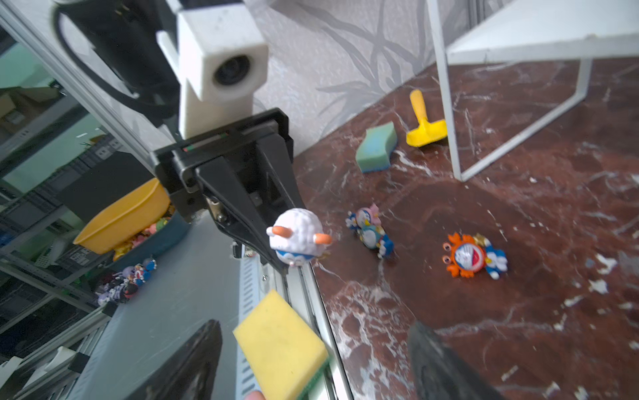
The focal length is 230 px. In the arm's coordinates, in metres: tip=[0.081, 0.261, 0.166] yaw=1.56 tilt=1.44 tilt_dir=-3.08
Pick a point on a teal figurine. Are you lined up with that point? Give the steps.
Teal figurine: pixel (369, 232)
Going straight down, the gripper lands: below the image
Offset right in the image ≈ 0.018 m
Offset up in the image ≈ 0.172 m
Image right, in the arm's axes = (cos(yaw), sin(yaw)) = (cos(1.56), sin(1.56)) = (0.011, 1.000)
Image up, in the arm's axes = (-sin(yaw), cos(yaw)) = (-1.000, 0.011)
Move = offset right · image right + offset up · image up = 0.018 · (0.011, 1.000) + 0.172 · (-1.000, 0.011) = (-0.172, 0.020) m
Goal = tip + move = (0.081, 0.261) + (-0.172, 0.020) = (-0.091, 0.281) m
Distance to move = √((-0.172)² + 0.020²) = 0.173 m
Lined up (within 0.02 m)? 0.173 ≥ 0.02, so no
